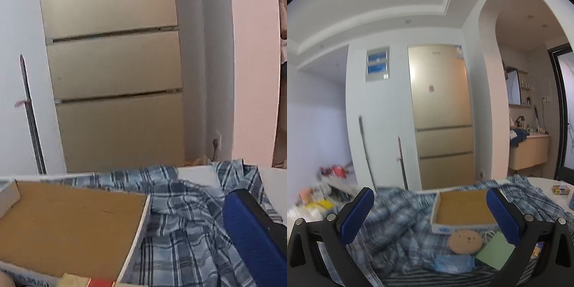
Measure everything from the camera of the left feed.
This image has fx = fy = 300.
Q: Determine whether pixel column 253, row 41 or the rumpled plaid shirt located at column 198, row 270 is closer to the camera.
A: The rumpled plaid shirt located at column 198, row 270 is closer.
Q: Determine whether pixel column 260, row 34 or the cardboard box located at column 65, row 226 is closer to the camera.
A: The cardboard box located at column 65, row 226 is closer.
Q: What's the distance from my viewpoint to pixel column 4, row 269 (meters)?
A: Approximately 0.321 meters.
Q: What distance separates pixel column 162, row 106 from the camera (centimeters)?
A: The camera is 120.9 centimeters from pixel column 162, row 106.
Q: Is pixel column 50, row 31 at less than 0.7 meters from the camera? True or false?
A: false
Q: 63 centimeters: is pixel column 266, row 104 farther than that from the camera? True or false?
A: true
